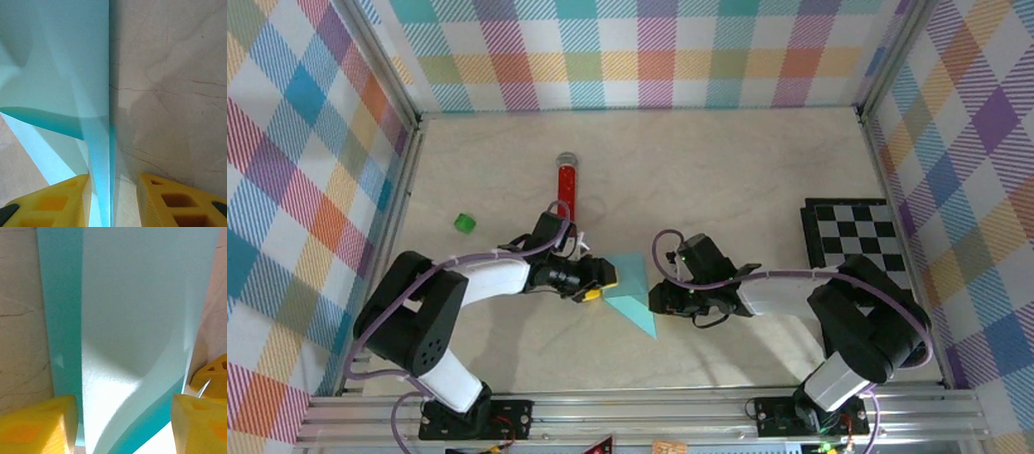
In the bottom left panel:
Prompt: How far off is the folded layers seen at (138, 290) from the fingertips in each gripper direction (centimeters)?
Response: Looks like 0.6 centimetres right, 3.9 centimetres up and 2.2 centimetres forward.

